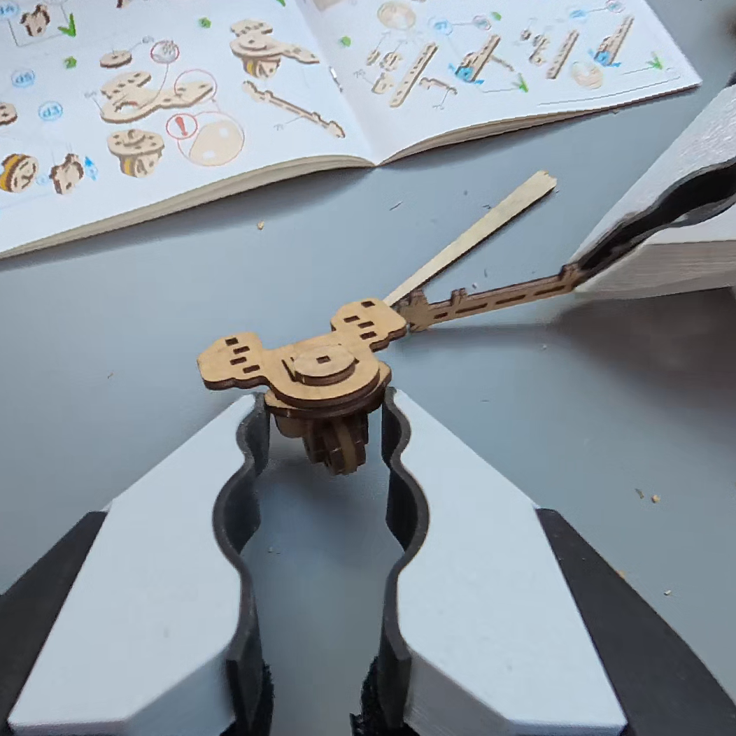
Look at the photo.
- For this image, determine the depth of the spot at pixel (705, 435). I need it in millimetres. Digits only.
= 198
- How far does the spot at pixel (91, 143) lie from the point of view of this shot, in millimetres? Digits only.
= 195
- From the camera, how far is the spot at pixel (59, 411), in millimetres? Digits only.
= 160
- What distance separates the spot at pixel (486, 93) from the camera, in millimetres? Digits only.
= 237
